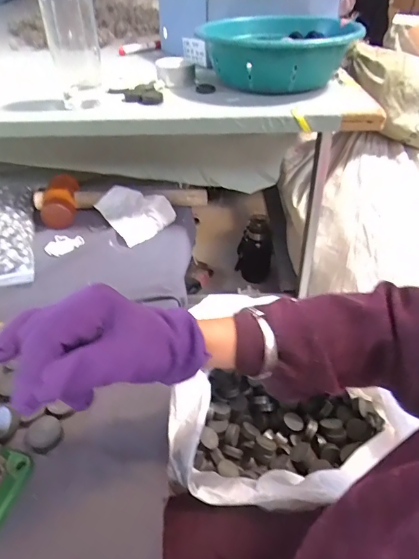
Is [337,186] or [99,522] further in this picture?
[337,186]

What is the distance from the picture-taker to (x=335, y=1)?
861 mm

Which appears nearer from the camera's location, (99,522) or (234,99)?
(99,522)

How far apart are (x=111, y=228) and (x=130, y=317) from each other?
43.6 centimetres

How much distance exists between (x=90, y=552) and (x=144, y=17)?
4.307 feet

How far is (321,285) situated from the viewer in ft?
3.120

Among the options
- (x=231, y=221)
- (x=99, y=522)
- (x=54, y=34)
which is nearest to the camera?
(x=99, y=522)

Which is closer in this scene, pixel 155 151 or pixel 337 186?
pixel 155 151

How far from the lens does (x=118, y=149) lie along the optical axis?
72.7 cm

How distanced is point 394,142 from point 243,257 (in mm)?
571

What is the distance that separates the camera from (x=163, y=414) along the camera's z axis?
0.428 metres

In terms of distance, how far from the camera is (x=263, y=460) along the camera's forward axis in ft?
2.015

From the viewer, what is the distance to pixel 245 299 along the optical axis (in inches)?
25.16

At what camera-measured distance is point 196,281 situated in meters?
1.293

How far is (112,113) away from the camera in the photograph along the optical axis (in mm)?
617

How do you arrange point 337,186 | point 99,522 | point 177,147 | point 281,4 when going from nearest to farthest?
point 99,522
point 177,147
point 281,4
point 337,186

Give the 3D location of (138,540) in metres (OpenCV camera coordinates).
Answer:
(-0.059, 0.217, 0.337)

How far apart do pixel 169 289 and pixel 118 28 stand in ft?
3.030

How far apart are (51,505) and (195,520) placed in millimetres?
139

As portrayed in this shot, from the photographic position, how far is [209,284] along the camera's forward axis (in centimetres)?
130.9

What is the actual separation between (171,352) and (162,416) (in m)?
0.172

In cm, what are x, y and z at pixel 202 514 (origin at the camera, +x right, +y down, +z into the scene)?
(-0.7, 23.4, 40.3)

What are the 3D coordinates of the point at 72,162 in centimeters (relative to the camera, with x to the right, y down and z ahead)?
(-25.9, -22.1, 76.5)
